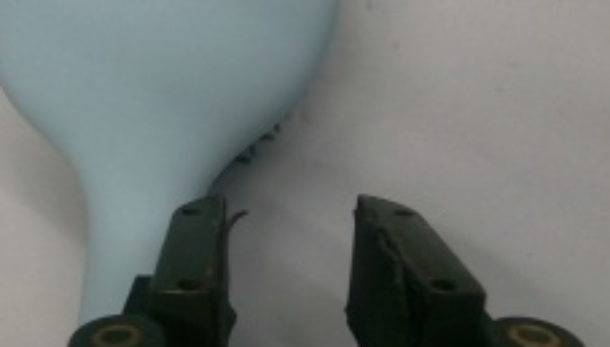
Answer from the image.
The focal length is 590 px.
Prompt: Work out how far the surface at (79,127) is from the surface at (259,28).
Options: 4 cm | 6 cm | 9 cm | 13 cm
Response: 4 cm

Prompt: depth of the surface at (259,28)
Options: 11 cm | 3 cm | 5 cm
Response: 11 cm

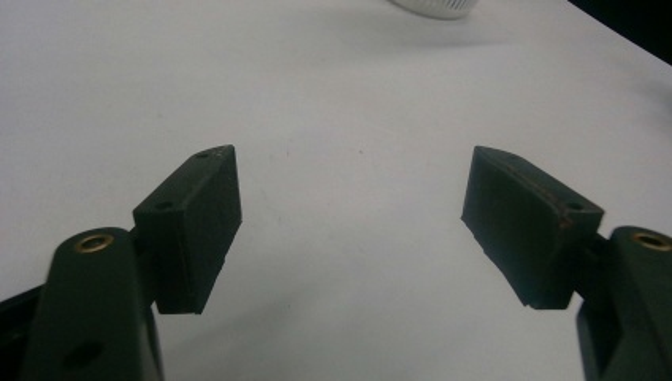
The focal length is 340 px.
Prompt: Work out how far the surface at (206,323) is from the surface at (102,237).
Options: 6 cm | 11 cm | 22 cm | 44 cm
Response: 6 cm

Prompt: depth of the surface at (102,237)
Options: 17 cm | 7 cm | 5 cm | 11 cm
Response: 7 cm

